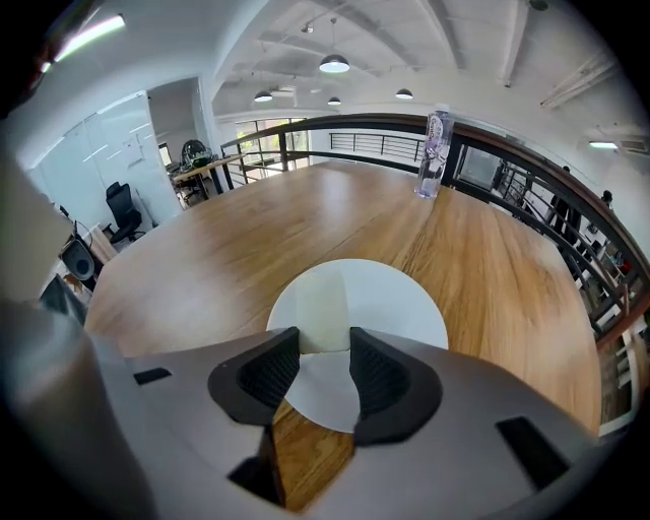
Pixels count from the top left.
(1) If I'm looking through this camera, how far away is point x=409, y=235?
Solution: around 224 millimeters
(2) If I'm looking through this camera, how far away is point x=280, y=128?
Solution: around 996 millimeters
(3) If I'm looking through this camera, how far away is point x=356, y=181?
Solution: around 422 millimeters
